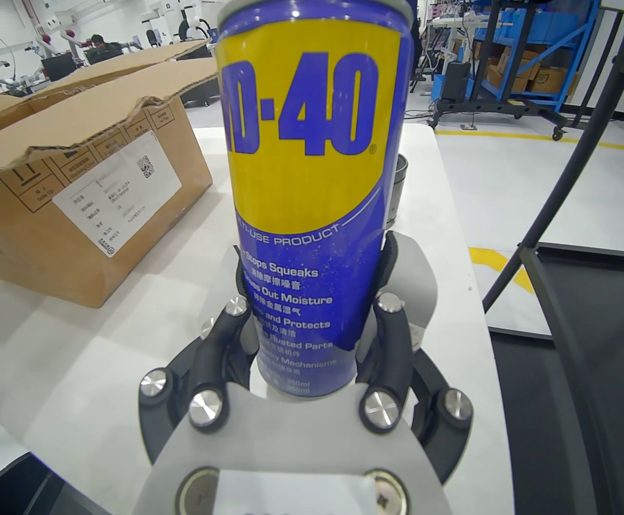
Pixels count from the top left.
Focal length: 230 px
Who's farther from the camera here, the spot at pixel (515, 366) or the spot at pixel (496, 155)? the spot at pixel (496, 155)
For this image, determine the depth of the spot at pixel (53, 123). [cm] 11.8 centimeters
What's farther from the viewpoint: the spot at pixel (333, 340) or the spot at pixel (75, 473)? the spot at pixel (75, 473)
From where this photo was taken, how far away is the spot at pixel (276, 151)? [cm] 6.2 centimeters
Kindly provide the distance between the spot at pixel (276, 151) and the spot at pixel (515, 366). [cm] 90.8 centimeters
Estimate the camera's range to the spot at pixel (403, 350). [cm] 6.9 centimeters
